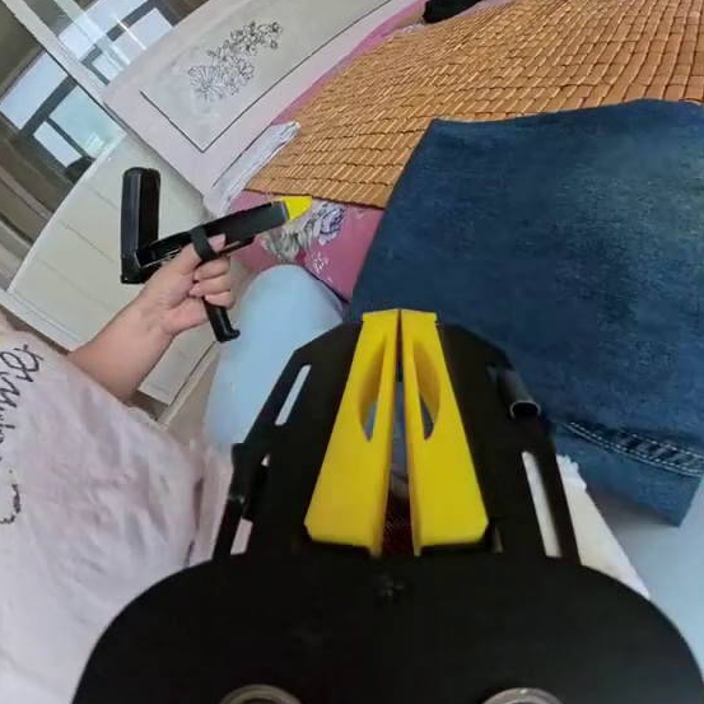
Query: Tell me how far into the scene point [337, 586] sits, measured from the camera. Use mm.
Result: Approximately 49 mm.
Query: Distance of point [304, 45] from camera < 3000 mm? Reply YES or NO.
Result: YES.
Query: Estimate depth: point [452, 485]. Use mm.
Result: Approximately 67 mm.
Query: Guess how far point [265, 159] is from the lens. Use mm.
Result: Approximately 939 mm.
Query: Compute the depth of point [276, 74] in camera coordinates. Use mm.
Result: Approximately 1172 mm.
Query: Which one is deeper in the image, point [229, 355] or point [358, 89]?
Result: Point [358, 89].
